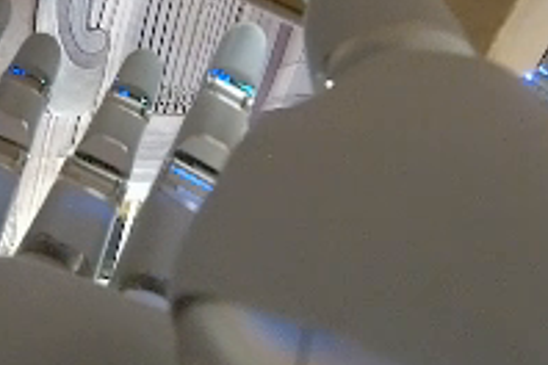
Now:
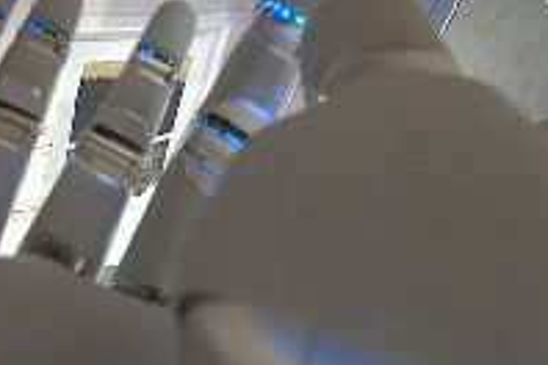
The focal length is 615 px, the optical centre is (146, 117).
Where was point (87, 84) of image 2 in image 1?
hidden
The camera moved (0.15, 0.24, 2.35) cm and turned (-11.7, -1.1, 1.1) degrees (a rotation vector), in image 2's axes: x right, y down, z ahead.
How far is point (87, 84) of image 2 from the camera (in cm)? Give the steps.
In image 1: hidden, so can't triangulate
Depth by eye ≈ 79.9 cm
